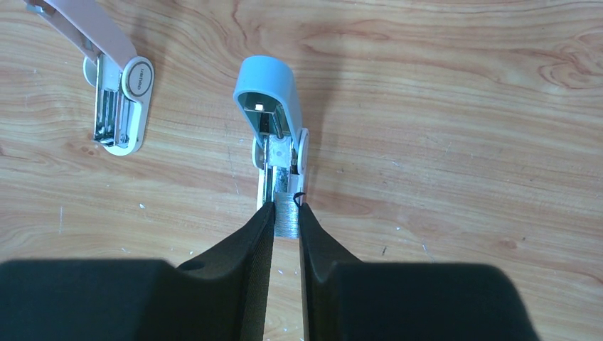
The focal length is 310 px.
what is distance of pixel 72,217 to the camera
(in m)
0.225 meters
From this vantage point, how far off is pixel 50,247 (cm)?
23.4 centimeters
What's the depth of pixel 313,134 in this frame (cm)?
18.3 centimeters
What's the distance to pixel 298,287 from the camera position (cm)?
20.7 centimeters
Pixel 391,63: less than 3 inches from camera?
no
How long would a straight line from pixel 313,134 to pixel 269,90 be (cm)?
7.5 centimeters
